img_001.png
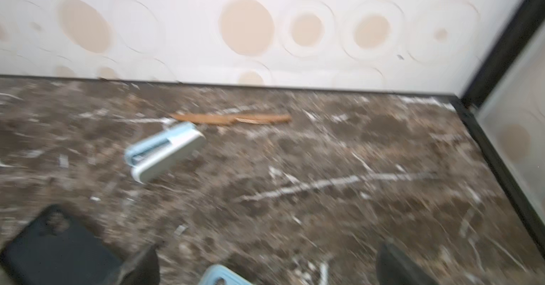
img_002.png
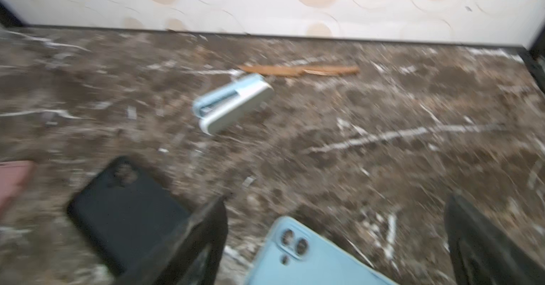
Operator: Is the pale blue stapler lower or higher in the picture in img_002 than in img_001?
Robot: higher
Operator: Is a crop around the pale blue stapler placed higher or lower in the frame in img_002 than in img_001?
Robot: higher
